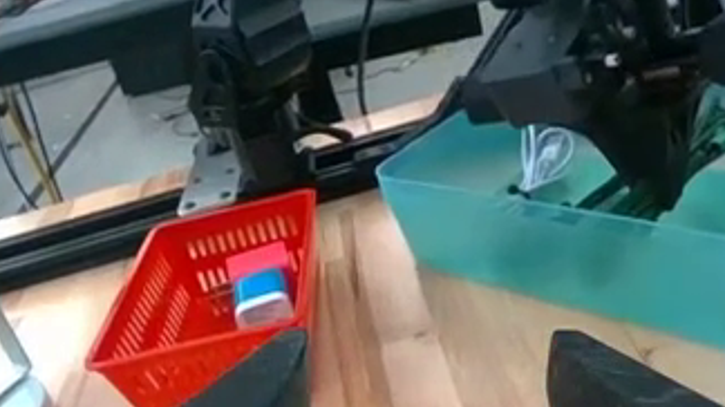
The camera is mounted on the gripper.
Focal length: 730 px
- Can you tell me the distance from the gripper's fingers to the teal bin located at column 674, row 247?
- 239 millimetres
